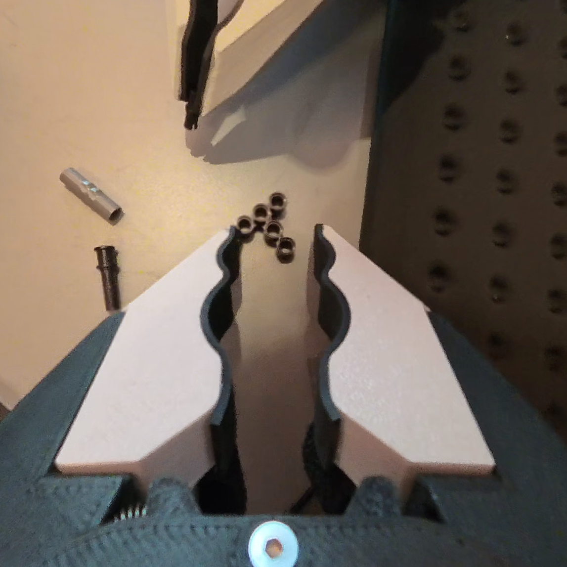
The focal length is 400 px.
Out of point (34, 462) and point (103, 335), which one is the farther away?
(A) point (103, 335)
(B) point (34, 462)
A

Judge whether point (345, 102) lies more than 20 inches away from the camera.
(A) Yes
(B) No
B

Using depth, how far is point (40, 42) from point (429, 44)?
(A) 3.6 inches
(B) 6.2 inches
B

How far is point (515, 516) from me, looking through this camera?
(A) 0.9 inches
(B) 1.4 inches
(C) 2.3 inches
C

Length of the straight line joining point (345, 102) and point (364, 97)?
0.4 inches

